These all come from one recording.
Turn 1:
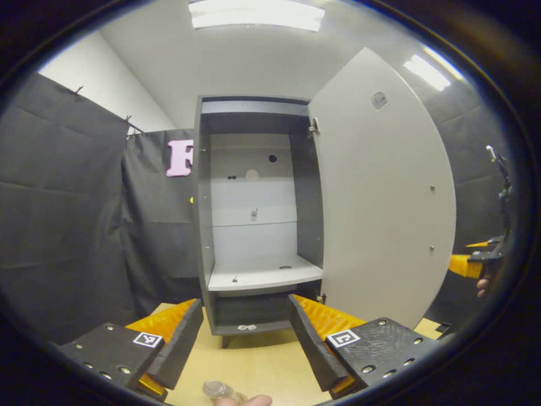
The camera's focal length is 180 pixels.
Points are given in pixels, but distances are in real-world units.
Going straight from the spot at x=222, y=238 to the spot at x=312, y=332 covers 0.648 meters.
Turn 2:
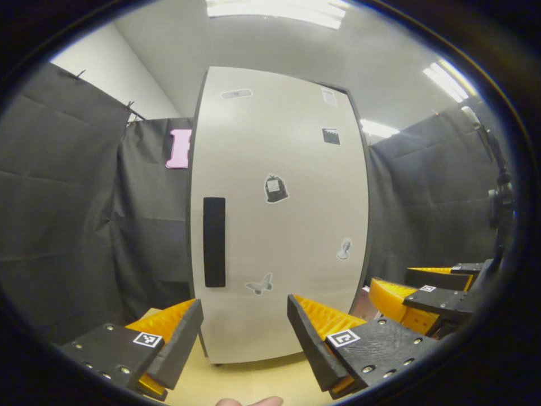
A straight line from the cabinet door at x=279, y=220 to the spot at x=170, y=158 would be 0.968 meters long.
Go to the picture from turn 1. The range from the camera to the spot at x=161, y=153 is 1.075 meters.
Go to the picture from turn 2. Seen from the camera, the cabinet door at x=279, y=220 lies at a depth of 0.288 meters.
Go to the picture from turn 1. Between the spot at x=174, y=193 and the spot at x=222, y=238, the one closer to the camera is the spot at x=222, y=238.
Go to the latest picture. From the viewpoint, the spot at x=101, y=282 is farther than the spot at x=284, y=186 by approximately 0.233 meters.
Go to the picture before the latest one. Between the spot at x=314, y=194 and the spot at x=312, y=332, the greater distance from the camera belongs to the spot at x=314, y=194.
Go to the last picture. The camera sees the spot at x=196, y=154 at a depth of 0.267 meters.
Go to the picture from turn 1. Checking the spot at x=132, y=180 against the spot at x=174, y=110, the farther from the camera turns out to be the spot at x=174, y=110.
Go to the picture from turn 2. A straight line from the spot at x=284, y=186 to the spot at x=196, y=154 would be 0.157 meters long.
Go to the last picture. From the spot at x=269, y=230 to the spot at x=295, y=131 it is 0.208 meters.
